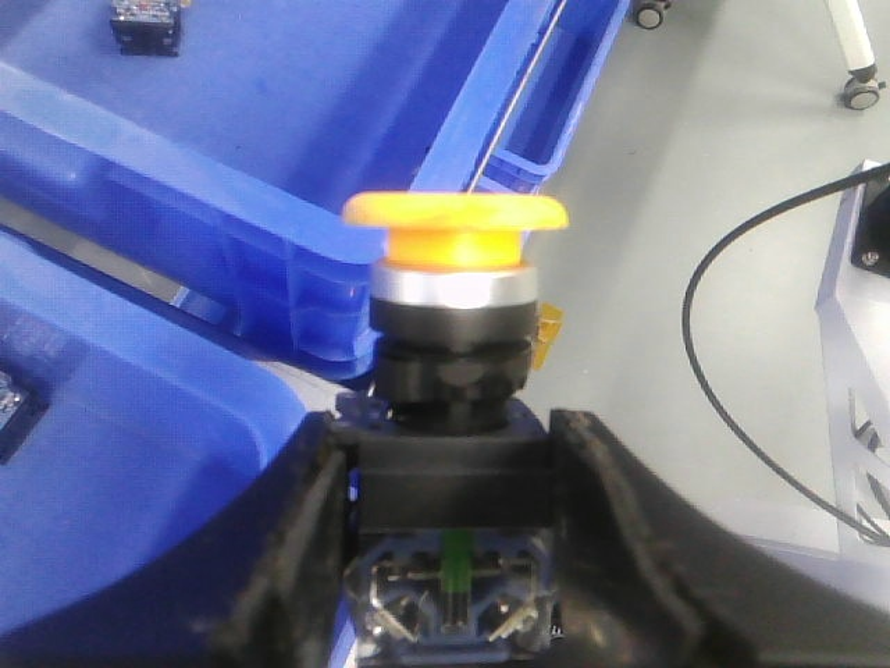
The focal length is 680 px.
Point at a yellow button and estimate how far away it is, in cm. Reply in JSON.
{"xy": [440, 230], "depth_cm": 10.5}
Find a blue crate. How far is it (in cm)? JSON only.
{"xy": [162, 423], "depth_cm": 32.3}
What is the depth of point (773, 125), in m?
1.495
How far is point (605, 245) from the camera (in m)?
1.345
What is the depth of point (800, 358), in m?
1.283
